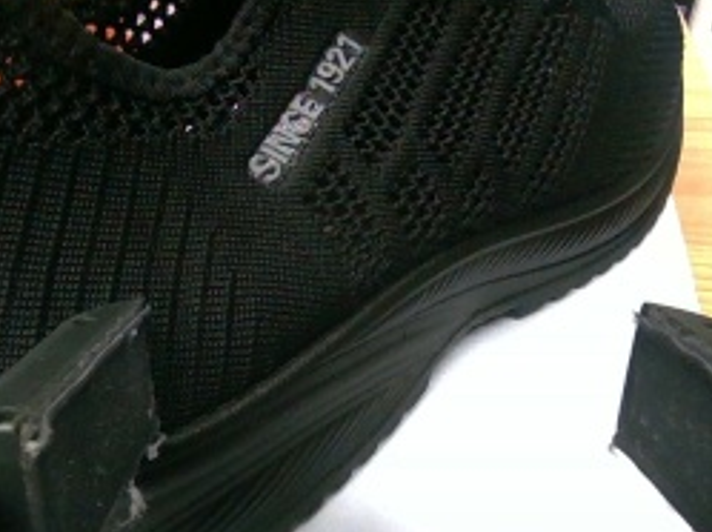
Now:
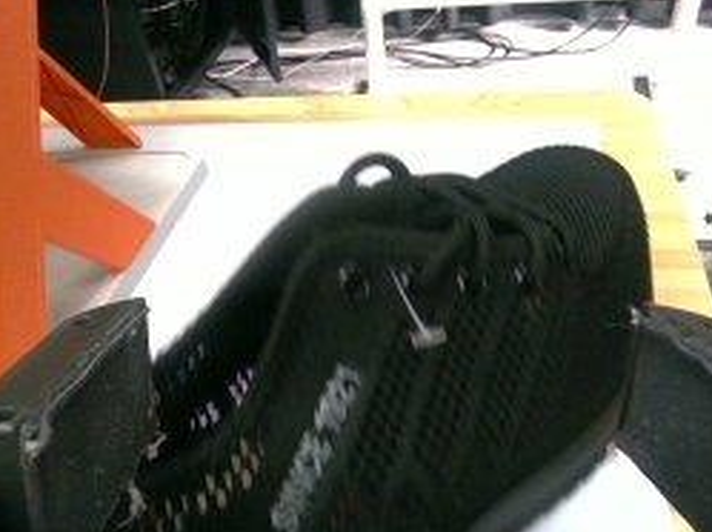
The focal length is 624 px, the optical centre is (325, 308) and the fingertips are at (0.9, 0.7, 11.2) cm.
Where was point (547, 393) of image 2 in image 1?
[571, 127]
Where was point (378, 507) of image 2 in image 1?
[374, 181]
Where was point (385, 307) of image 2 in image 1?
out of view
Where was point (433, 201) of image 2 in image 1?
out of view
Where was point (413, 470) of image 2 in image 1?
[416, 150]
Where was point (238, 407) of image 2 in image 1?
[223, 39]
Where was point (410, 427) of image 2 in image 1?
[416, 112]
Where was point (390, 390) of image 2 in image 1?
[395, 69]
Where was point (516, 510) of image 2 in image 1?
[526, 265]
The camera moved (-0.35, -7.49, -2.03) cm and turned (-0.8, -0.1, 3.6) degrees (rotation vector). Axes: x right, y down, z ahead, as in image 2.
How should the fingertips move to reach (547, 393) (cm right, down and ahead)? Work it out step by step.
Same point in image 1: (571, 127)
Lens distortion: small
Corrected for the turn = (571, 127) rotated by (0.8, 0.1, -3.6) degrees = (561, 102)
Shift in y = 102 - 393 = -291 px
Pixels from centre = 102 - 308 = -206 px
Depth = (focal length × move down - pixels from centre × move ahead) / shift = (624 × (-7.49) - (-206) × (-2.03)) / (-291) = (-4673.76 - 418.18) / (-291) = -5091.94 / (-291) = 17.5 cm
Right of the camera = (x - centre x) × depth / focal length = (547 - 325) × 17.5 / 624 = 6.2 cm
Down from the camera = (y - centre y) × depth / focal length = (393 - 308) × 17.5 / 624 = 2.4 cm
From the fingertips = (right, down, depth) - fingertips = (6.2, 2.4, 17.5) - (0.9, 0.7, 11.2) = (5.3, 1.7, 6.3) cm
Between the fingers? no
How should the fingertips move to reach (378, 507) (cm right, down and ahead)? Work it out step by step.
Same point in image 1: (374, 181)
Lens distortion: small
Corrected for the turn = (374, 181) rotated by (0.8, 0.1, -3.6) degrees = (367, 169)
Shift in y = 169 - 507 = -338 px
Pixels from centre = 169 - 308 = -139 px
Depth = (focal length × move down - pixels from centre × move ahead) / shift = (624 × (-7.49) - (-139) × (-2.03)) / (-338) = (-4673.76 - 282.17) / (-338) = -4955.93 / (-338) = 14.7 cm
Right of the camera = (x - centre x) × depth / focal length = (378 - 325) × 14.7 / 624 = 1.2 cm
Down from the camera = (y - centre y) × depth / focal length = (507 - 308) × 14.7 / 624 = 4.7 cm
From the fingertips = (right, down, depth) - fingertips = (1.2, 4.7, 14.7) - (0.9, 0.7, 11.2) = (0.3, 4.0, 3.5) cm
Between the fingers? no
